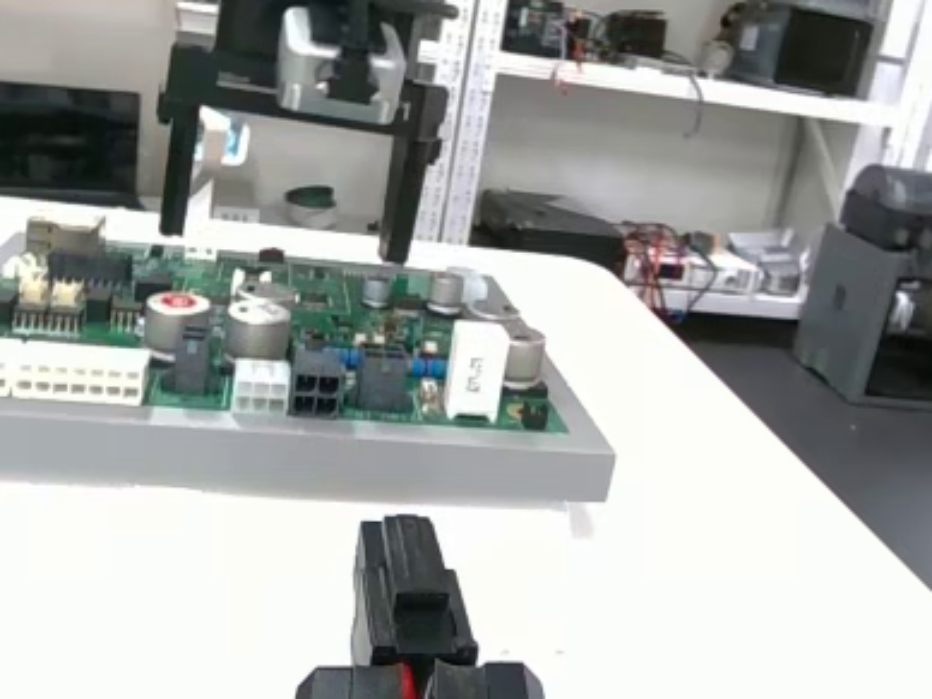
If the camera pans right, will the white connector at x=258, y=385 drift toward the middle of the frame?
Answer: No
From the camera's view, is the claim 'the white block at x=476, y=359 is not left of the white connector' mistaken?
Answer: No
